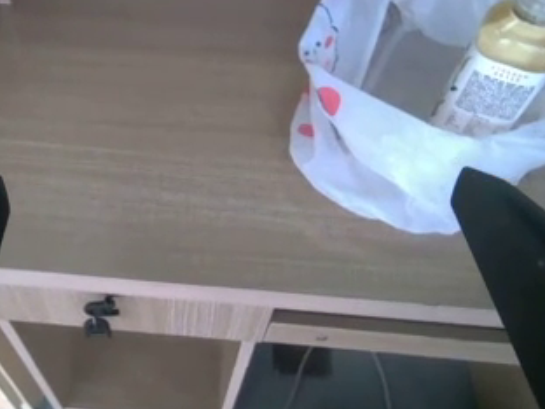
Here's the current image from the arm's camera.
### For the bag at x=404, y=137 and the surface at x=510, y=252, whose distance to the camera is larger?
The bag at x=404, y=137, by depth.

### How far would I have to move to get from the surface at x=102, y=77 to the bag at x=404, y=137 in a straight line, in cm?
Approximately 29 cm.

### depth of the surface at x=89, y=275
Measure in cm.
The surface at x=89, y=275 sits about 44 cm away.

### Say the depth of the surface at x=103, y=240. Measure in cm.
It's 46 cm away.

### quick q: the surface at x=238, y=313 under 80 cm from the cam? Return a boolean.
True

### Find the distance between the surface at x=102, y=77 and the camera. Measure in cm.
Looks like 56 cm.

